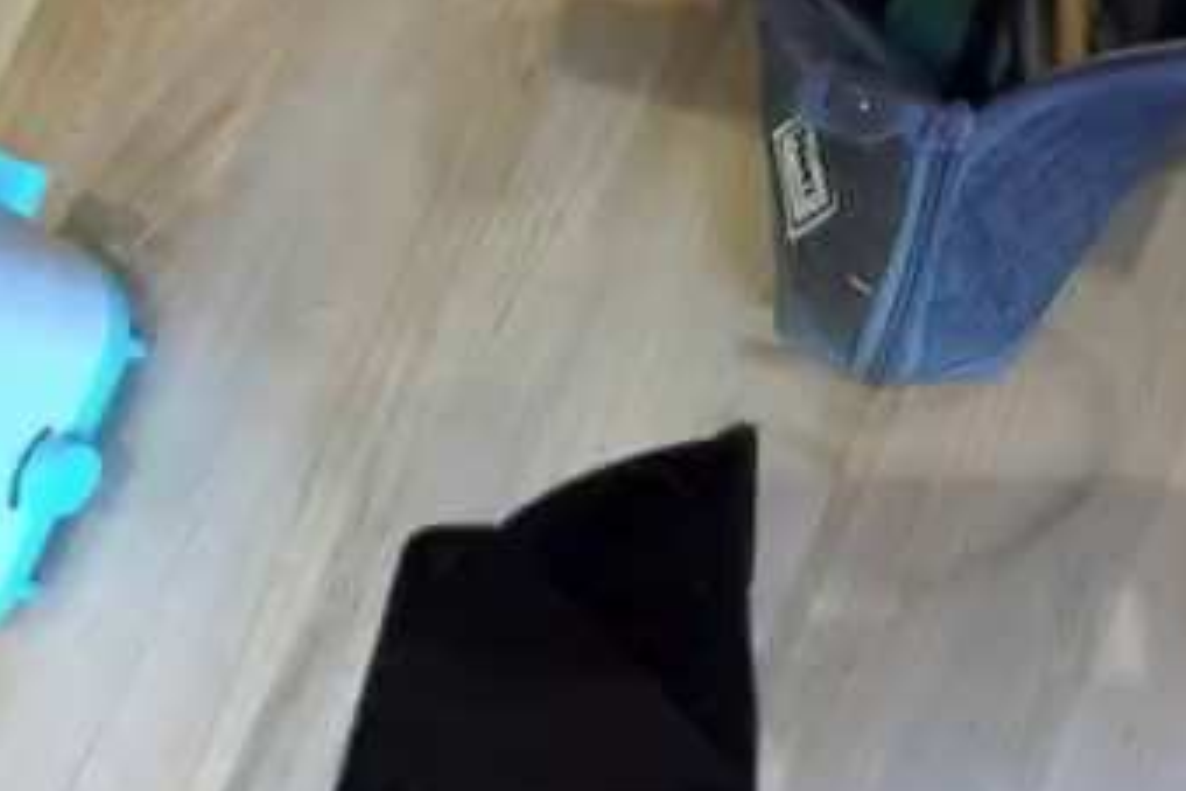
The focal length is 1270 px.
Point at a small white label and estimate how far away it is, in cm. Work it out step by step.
Position in the image: (809, 194)
Opposite edges: (795, 119), (813, 230)
Size in the image = √((813 − 795)² + (230 − 119)²) = 112 px
Actual size ≈ 3.1 cm
Distance from the camera = focal length × actual size / size in the image = 1270 × 3.1 / 112 = 35.2 cm
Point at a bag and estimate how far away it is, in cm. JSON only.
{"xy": [949, 190], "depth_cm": 30.8}
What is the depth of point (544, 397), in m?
0.407
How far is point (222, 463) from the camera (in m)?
0.416
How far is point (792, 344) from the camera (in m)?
0.396
